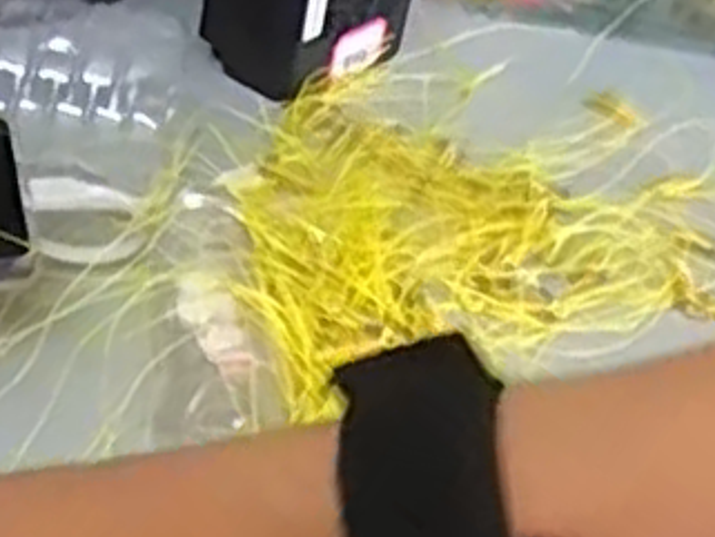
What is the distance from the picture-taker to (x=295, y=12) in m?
0.497

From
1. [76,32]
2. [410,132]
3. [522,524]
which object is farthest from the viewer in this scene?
[410,132]

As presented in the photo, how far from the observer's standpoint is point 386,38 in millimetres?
549

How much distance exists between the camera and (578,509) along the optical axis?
0.168m

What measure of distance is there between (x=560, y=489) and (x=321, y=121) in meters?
0.350

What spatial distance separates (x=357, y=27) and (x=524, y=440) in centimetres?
37.4

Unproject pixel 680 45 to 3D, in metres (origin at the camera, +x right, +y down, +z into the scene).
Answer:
(0.133, -0.093, 0.591)

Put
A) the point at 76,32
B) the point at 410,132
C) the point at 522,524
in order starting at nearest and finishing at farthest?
the point at 522,524, the point at 76,32, the point at 410,132

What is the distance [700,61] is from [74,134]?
0.265 metres

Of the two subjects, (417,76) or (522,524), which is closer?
(522,524)

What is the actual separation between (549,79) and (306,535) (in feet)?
1.322

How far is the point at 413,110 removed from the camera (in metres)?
0.519

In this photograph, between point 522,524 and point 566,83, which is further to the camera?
point 566,83

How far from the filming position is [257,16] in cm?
51.0

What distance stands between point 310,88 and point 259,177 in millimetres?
66

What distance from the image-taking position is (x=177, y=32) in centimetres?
45.0

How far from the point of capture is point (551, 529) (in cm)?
16.9

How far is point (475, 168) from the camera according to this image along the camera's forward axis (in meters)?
0.495

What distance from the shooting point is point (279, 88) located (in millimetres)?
516

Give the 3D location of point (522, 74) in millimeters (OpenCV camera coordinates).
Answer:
(65, -77, 557)

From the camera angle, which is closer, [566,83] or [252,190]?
[252,190]

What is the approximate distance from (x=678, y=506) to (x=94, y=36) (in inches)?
12.89

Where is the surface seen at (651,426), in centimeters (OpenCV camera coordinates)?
(3.4, 1.8, 16.6)
